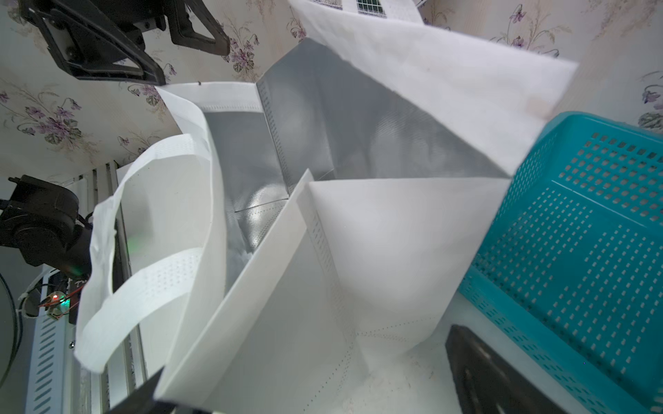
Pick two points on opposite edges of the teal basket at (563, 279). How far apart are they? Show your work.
Physical span ≈ 34.7 cm
Opposite edges: (561, 114), (561, 384)
Span in pixels = 384 − 114 = 270 px
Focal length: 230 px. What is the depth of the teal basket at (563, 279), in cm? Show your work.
Distance from the camera = focal length × physical span / span in pixels = 230 × 34.7 / 270 = 29.6 cm
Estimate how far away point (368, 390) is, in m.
0.267
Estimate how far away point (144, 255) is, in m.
0.416
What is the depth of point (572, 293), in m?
0.304
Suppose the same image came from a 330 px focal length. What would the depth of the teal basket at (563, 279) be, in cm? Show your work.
Distance from the camera = focal length × physical span / span in pixels = 330 × 34.7 / 270 = 42.4 cm
